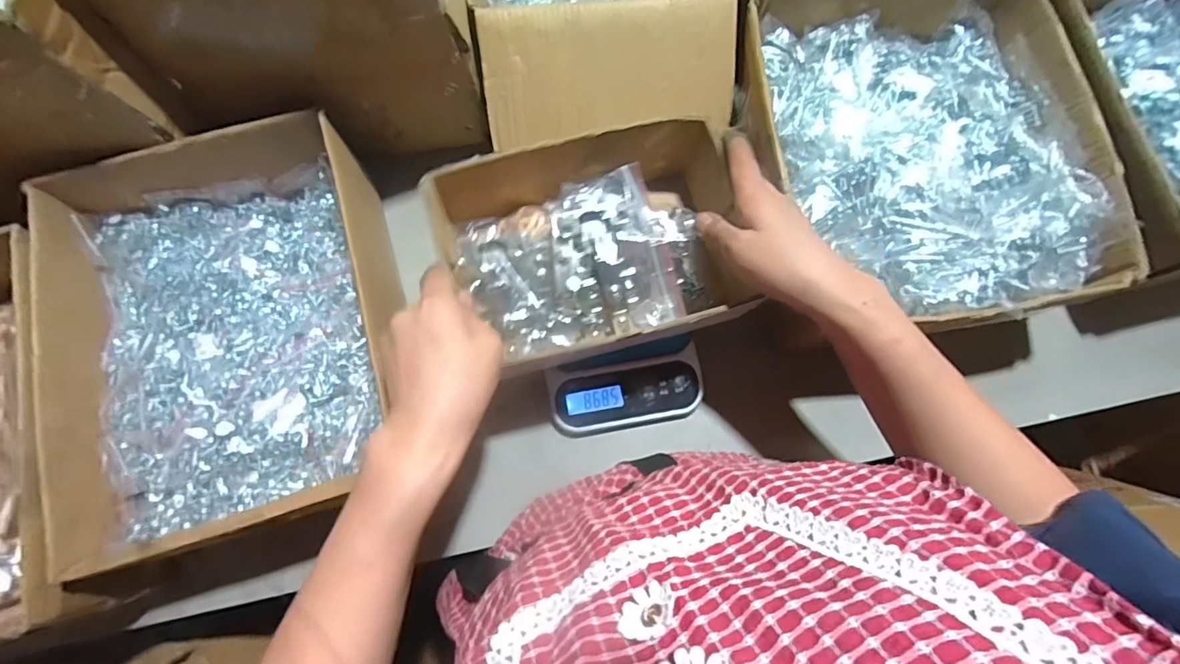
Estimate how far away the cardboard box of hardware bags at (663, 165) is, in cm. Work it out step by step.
Edges: (440, 262), (733, 190)
Real span ≈ 26.1 cm
Apparent span = √((733 - 440)² + (262 - 190)²) = 302 px
Focal length ≈ 520 px
Depth = focal length · real span / apparent span = 520 · 26.1 / 302 = 44.9 cm
